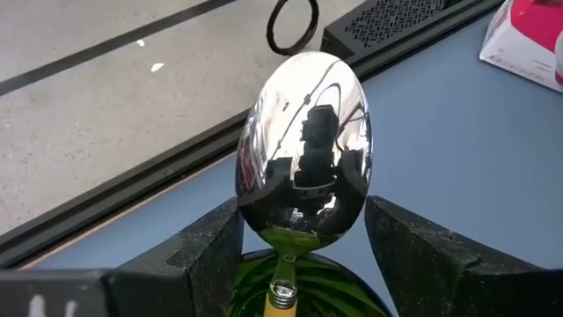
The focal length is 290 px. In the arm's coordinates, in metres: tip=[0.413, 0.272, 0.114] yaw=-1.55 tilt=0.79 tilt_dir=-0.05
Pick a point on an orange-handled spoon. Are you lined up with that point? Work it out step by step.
Orange-handled spoon: at (303, 158)
Going straight down, the gripper lands at: (310, 211)
Error right in the picture ≈ -0.005 m
Error up in the picture ≈ 0.011 m
Picture right, in the arm's axes = (cos(yaw), sin(yaw)) = (cos(-1.55), sin(-1.55)) = (0.021, -1.000)
Picture up, in the arm's axes = (-sin(yaw), cos(yaw)) = (1.000, 0.021)
Move = error right × picture right + error up × picture up = -0.005 × (0.021, -1.000) + 0.011 × (1.000, 0.021) = (0.011, 0.005) m
Target = tip + move = (0.413, 0.272) + (0.011, 0.005) = (0.424, 0.277) m
Distance to move = √(0.011² + 0.005²) = 0.012 m
Lined up (within 0.02 m)? 0.012 < 0.02, so yes
